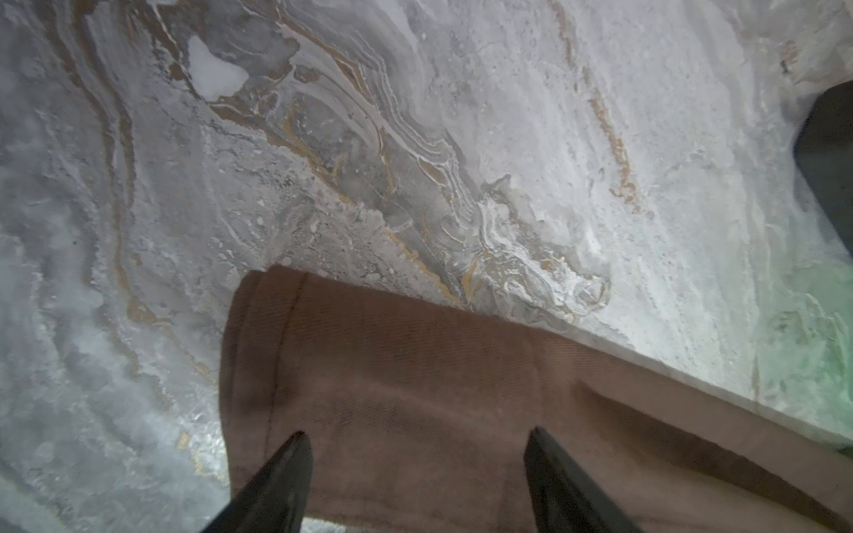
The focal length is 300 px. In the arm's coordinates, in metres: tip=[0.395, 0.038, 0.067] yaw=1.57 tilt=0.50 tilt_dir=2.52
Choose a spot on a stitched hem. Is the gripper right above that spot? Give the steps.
Stitched hem: at (258, 345)
Where the gripper would land: (385, 391)
Error right in the picture ≈ -0.051 m
Error up in the picture ≈ 0.023 m
Picture right, in the arm's axes = (cos(yaw), sin(yaw)) = (cos(1.57), sin(1.57)) = (0.001, 1.000)
Picture up, in the arm's axes = (-sin(yaw), cos(yaw)) = (-1.000, 0.001)
Move = error right * picture right + error up * picture up = -0.051 * (0.001, 1.000) + 0.023 * (-1.000, 0.001) = (-0.023, -0.051) m
Target = tip + move = (0.395, 0.038) + (-0.023, -0.051) = (0.372, -0.013) m
Distance to move = sqrt((-0.023)^2 + (-0.051)^2) = 0.056 m
Lined up (within 0.02 m)? 0.056 >= 0.02, so no
